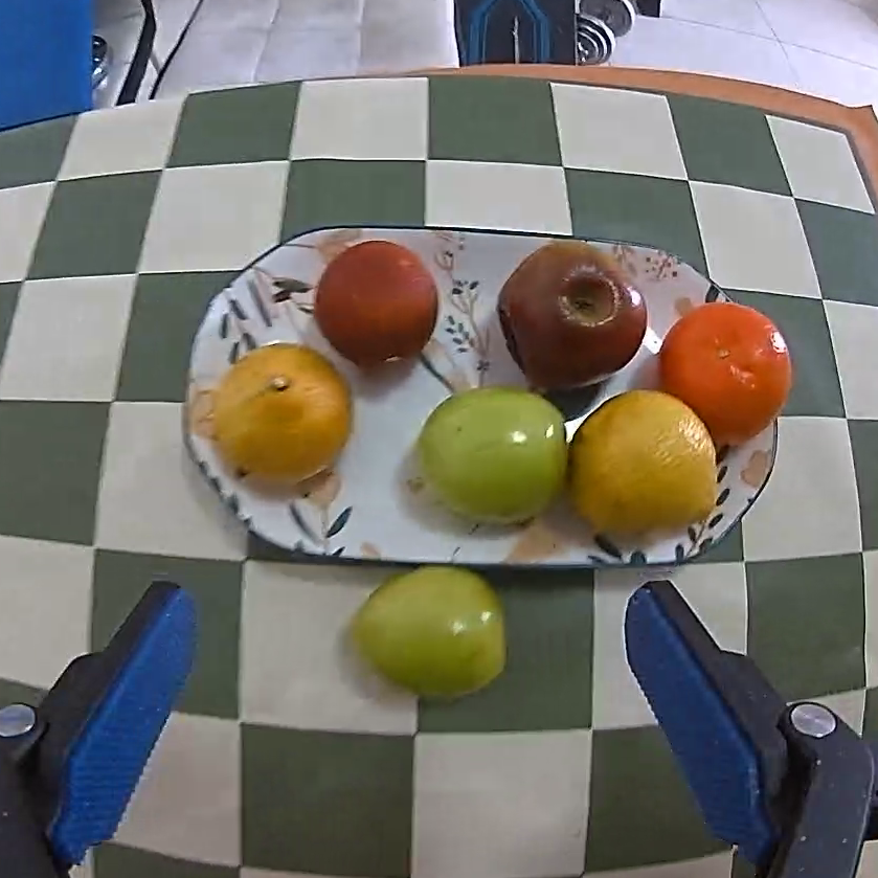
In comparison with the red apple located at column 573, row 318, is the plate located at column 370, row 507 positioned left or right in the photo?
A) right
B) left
B) left
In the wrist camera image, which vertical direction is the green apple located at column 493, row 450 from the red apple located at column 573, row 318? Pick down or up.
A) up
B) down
B) down
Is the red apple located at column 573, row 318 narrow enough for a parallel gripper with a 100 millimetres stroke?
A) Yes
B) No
A) Yes
